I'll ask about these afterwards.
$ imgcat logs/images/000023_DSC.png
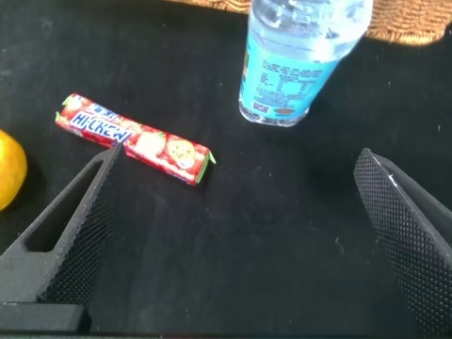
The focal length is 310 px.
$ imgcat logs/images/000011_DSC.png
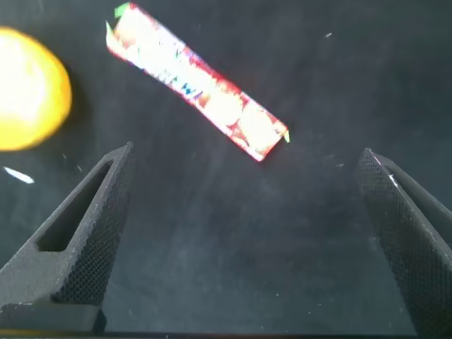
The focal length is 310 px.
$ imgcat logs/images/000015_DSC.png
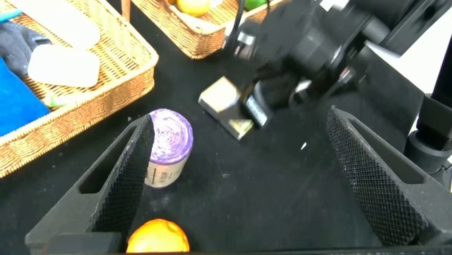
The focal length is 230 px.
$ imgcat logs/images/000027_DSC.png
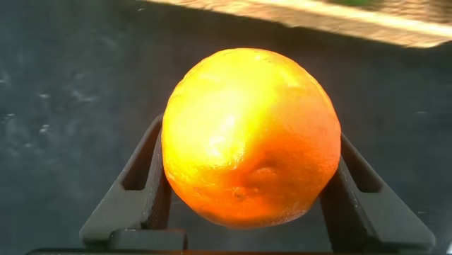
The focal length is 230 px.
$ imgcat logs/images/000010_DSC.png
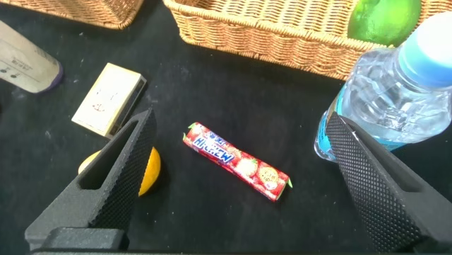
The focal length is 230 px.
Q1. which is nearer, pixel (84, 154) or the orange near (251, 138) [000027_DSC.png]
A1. The orange near (251, 138) is nearer.

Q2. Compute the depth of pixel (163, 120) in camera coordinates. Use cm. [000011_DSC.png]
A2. Around 21.9 centimeters.

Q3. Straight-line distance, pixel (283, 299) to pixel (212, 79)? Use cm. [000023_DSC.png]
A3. It's about 18.7 centimeters.

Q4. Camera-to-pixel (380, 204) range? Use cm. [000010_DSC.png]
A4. 8.0 centimeters, roughly.

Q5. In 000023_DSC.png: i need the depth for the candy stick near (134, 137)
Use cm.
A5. It's roughly 23.6 centimeters from the lens.

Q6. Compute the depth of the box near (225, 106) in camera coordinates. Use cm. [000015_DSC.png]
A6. I'd say 38.4 centimeters.

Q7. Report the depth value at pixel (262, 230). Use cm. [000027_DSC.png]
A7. It's about 30.0 centimeters away.

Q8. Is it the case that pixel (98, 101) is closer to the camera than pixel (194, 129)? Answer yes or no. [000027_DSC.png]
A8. no

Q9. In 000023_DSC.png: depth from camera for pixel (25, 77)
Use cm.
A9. That's 26.7 centimeters.

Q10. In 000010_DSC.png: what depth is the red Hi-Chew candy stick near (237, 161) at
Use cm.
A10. 25.1 centimeters, roughly.

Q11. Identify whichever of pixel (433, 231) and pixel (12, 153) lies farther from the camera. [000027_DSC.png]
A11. Pixel (433, 231), it's more distant.

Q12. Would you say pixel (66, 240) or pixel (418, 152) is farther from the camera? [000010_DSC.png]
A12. I think pixel (418, 152).

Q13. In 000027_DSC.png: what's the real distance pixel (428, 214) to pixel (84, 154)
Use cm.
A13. Looks like 44.9 centimeters.

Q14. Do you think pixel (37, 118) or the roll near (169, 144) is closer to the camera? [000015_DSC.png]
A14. The roll near (169, 144) is nearer.

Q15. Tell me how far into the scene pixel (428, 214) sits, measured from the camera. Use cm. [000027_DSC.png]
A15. 31.4 centimeters.

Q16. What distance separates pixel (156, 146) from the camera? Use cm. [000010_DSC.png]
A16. 29.4 centimeters from the camera.

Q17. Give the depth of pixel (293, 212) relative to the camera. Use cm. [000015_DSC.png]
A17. About 36.7 centimeters.

